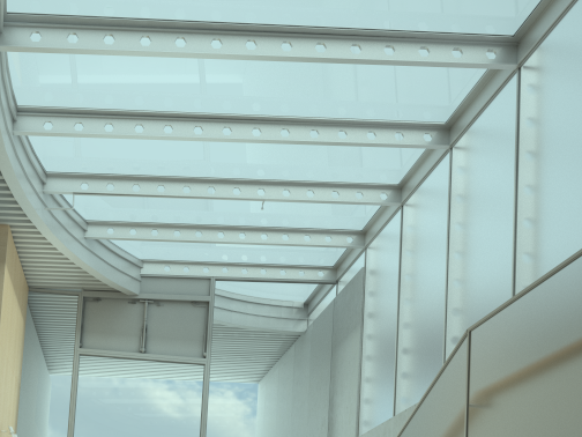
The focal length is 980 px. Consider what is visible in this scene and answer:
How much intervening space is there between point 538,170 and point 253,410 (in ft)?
24.3

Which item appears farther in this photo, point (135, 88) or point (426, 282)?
point (426, 282)

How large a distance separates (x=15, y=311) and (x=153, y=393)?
2.57m

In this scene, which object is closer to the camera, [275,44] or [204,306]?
[275,44]

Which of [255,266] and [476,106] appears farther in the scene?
[255,266]

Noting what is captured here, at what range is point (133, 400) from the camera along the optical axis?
14.5 metres

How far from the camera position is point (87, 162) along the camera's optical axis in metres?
11.5

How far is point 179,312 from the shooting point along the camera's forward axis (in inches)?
595

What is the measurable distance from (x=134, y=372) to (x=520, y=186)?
24.8 ft

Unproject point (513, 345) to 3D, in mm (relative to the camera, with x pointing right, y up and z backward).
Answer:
(960, -548, -4350)

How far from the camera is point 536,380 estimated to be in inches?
160

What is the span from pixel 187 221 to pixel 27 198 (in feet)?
9.81

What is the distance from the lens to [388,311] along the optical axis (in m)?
12.5

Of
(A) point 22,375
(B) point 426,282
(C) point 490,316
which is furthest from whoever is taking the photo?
(A) point 22,375

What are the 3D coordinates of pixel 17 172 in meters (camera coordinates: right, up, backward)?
(-2.86, 0.48, -10.51)

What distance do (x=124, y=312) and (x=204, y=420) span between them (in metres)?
2.07

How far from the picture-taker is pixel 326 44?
9.11 metres

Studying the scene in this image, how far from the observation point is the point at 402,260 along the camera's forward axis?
40.0 feet

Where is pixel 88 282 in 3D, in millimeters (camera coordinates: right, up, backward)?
(-2981, -908, -14545)

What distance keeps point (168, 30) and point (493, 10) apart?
2.69 metres

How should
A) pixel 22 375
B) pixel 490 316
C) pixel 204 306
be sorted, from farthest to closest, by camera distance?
pixel 204 306 > pixel 22 375 > pixel 490 316

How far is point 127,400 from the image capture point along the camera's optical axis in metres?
14.4

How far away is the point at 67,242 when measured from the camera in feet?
41.9
